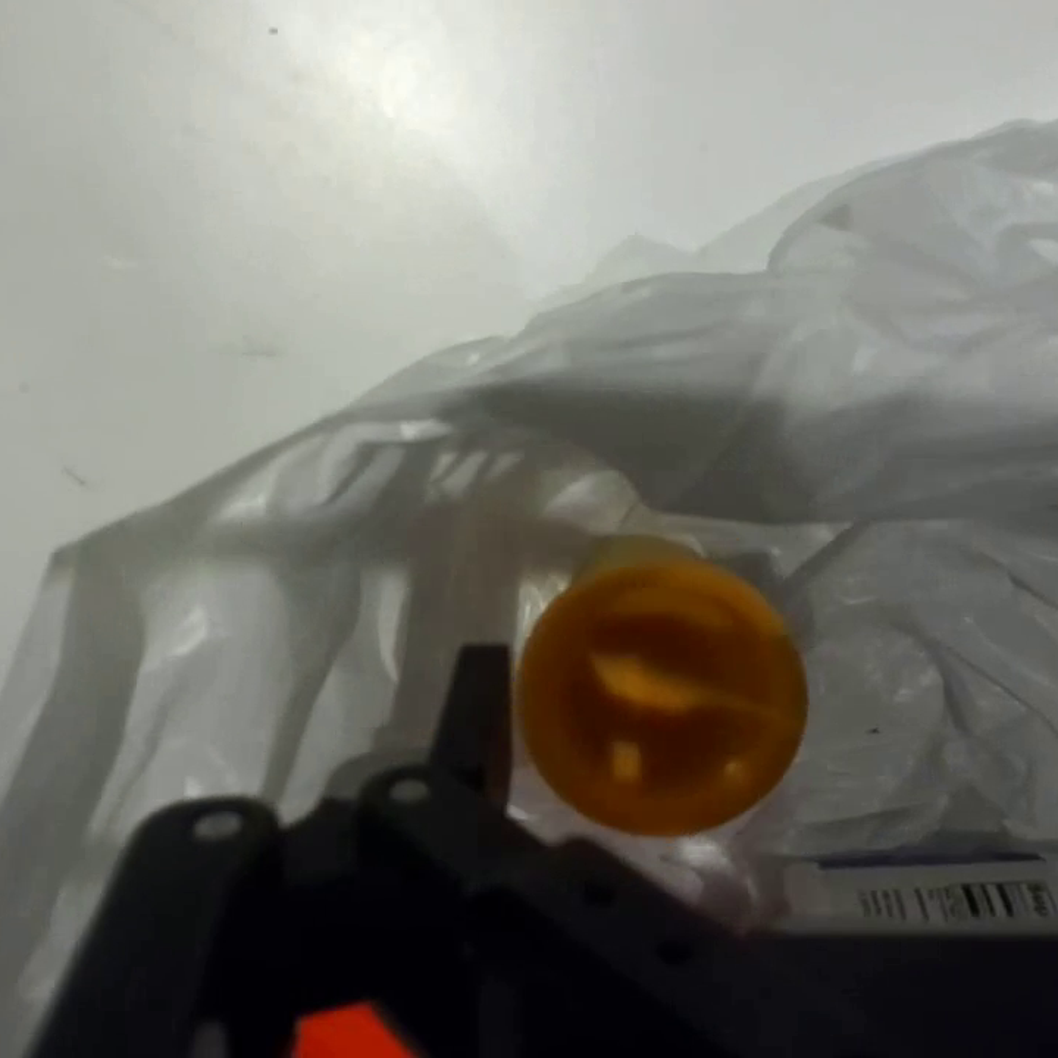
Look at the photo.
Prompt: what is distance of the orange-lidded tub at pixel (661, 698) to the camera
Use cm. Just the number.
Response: 18.8

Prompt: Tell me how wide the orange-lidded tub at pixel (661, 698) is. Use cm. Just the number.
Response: 5.1

